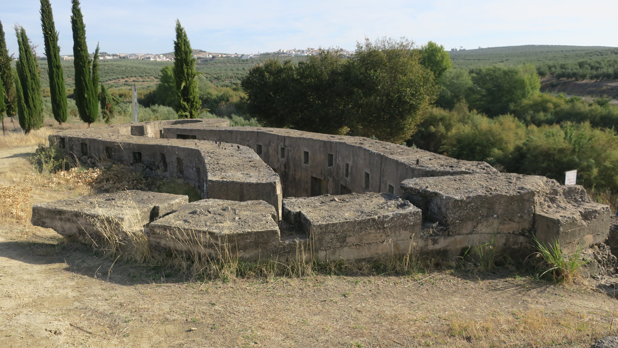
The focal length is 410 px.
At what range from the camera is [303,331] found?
3.38m

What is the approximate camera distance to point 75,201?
5395mm

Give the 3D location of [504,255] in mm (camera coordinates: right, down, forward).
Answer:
(2380, 992, 5055)

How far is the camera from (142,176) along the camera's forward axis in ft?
34.2

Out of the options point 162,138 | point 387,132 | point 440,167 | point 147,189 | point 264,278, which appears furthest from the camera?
point 387,132

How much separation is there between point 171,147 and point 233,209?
582 cm

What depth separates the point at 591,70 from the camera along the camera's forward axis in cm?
4575

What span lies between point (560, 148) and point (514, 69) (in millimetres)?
18889

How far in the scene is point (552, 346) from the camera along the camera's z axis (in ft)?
10.3

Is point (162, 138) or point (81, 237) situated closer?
point (81, 237)

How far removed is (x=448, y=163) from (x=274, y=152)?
631 cm

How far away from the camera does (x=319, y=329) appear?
3418mm

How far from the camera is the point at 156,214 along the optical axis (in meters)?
5.27

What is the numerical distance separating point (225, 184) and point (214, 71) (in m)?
73.4

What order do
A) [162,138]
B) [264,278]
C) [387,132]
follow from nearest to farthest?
[264,278], [162,138], [387,132]

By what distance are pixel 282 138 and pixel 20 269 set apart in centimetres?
822

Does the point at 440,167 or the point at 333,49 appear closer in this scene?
the point at 440,167

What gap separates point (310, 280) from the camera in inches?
169

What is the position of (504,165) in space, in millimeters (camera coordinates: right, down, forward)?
(8260, -354, 17547)

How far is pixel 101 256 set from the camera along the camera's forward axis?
478 centimetres

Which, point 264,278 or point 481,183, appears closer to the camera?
point 264,278

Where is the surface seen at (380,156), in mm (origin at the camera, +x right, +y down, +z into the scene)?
(1425, -351, 8297)

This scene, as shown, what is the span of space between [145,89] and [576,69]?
4882 centimetres
